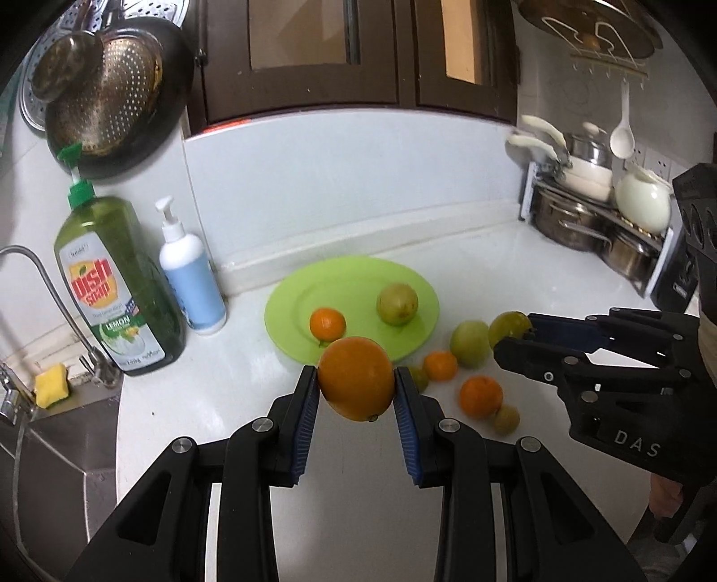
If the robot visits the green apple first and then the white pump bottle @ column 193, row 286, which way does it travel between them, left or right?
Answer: left
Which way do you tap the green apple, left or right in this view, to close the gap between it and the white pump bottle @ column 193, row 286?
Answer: left
